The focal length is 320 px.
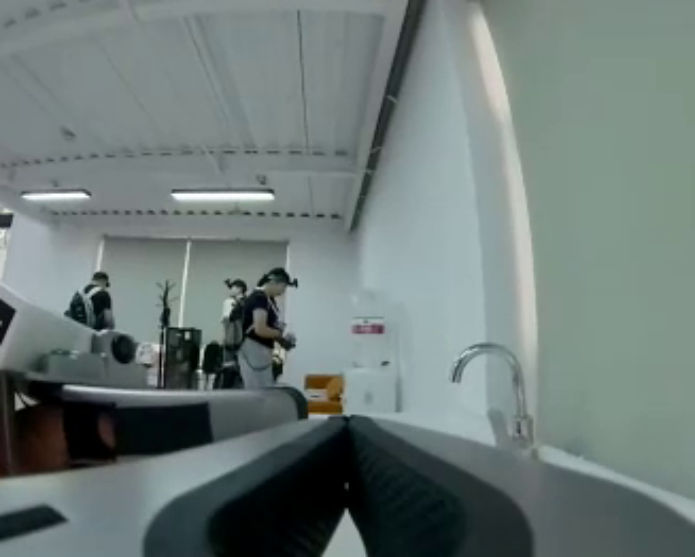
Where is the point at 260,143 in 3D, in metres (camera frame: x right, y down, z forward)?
(-0.889, -1.372, 3.041)

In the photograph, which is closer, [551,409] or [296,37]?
[551,409]

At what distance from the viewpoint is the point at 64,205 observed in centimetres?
383.2

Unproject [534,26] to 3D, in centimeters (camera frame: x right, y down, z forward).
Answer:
(60.9, -80.5, 77.8)

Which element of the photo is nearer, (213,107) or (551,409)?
(551,409)

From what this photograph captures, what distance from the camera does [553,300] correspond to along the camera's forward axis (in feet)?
2.607

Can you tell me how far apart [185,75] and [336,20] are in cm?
126.0

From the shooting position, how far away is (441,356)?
1.223 m

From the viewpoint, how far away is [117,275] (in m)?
4.189

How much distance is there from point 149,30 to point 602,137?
2.533m

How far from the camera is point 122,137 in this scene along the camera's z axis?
2759mm

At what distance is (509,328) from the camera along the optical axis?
0.879 meters

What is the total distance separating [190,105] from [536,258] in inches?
112.50

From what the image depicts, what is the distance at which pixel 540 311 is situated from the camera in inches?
33.35

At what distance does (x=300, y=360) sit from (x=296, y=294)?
89.2 cm

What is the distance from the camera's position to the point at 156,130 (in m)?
2.717

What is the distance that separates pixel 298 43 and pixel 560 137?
1.854m

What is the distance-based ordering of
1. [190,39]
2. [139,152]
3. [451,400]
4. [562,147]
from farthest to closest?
[139,152], [190,39], [451,400], [562,147]

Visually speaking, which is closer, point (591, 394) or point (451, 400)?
point (591, 394)

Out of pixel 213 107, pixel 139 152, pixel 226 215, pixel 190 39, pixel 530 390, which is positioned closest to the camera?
pixel 530 390

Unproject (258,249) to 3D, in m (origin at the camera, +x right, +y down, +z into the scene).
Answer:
(-1.260, -0.400, 4.414)

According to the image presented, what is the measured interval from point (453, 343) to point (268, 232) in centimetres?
365.6

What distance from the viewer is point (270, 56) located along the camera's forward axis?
1.941 m
